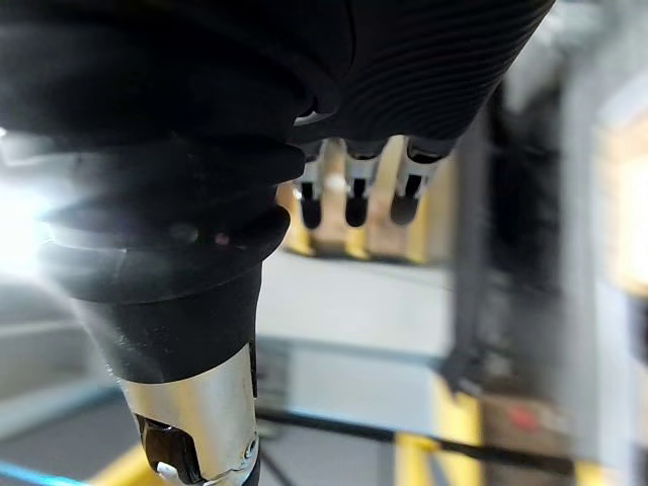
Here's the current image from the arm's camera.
What depth would a depth sensor at the camera report for the spot at pixel (199, 428) (centimetres)?
Answer:
7.0 centimeters
closer one? the spot at pixel (313, 65) / the spot at pixel (240, 377)
Answer:
The spot at pixel (313, 65)
The spot at pixel (403, 119) and the spot at pixel (241, 156): which is further from the camera?
Answer:
The spot at pixel (403, 119)
What's the camera depth reading for the spot at pixel (176, 346) (centimetres)?
Answer:
6.2 centimeters
